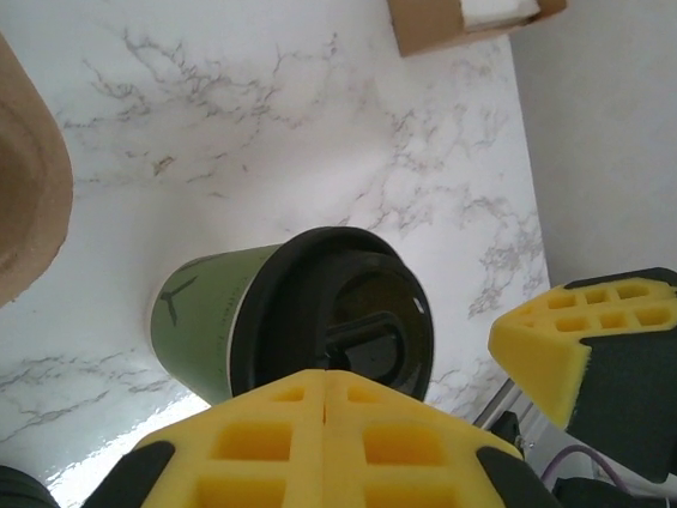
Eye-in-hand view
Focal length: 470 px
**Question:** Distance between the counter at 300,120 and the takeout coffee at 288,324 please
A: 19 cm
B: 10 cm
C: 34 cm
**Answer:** A: 19 cm

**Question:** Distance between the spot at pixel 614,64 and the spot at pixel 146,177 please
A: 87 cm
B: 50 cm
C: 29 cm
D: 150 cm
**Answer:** B: 50 cm

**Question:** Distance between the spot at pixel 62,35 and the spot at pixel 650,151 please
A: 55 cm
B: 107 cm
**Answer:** A: 55 cm

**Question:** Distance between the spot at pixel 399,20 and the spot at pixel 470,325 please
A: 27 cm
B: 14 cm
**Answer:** A: 27 cm

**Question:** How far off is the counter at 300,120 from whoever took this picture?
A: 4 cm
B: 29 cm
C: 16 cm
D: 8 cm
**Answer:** B: 29 cm

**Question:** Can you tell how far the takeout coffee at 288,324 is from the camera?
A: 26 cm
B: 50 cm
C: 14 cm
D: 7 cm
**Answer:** C: 14 cm

